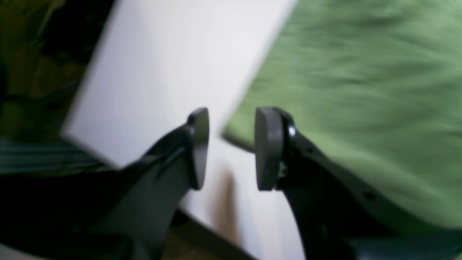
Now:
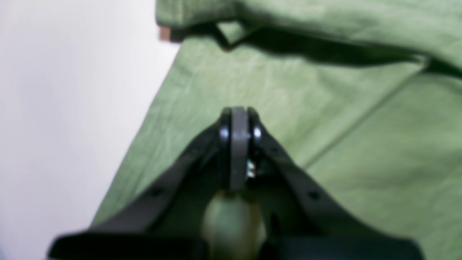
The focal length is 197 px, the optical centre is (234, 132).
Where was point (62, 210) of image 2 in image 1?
[253, 71]
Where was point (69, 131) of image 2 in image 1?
[266, 18]
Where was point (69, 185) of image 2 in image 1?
[261, 55]
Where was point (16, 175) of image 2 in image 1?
[221, 47]
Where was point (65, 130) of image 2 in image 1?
[263, 18]
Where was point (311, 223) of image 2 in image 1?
on the gripper
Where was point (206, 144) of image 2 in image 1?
on the gripper
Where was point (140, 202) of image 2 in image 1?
on the gripper
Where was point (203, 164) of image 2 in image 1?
on the gripper
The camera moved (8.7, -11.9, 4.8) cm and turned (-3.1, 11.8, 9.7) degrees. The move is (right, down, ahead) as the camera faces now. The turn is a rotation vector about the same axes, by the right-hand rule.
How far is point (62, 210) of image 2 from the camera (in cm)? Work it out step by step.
In image 1: (253, 71)
Lens distortion: small
Corrected for the turn = (253, 71) rotated by (3.1, -11.8, -9.7) degrees = (201, 60)
Shift in y = 60 - 210 = -150 px
Pixels from centre = 60 - 132 = -72 px
Depth = (focal length · move down - pixels from centre · move ahead) / shift = (197 · (-11.9) - (-72) · 4.8) / (-150) = (-2344.3 - (-345.6)) / (-150) = -1998.7 / (-150) = 13.3 cm
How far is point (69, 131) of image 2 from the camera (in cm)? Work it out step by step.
In image 1: (266, 18)
Lens distortion: small
Corrected for the turn = (266, 18) rotated by (3.1, -11.8, -9.7) degrees = (205, 3)
Shift in x = 205 - 69 = 136 px
Pixels from centre = 205 - 234 = -29 px
Depth = (focal length · move right - pixels from centre · move ahead) / shift = (197 · 8.7 - (-29) · 4.8) / 136 = (1713.9 - (-139.2)) / 136 = 1853.1 / 136 = 13.6 cm
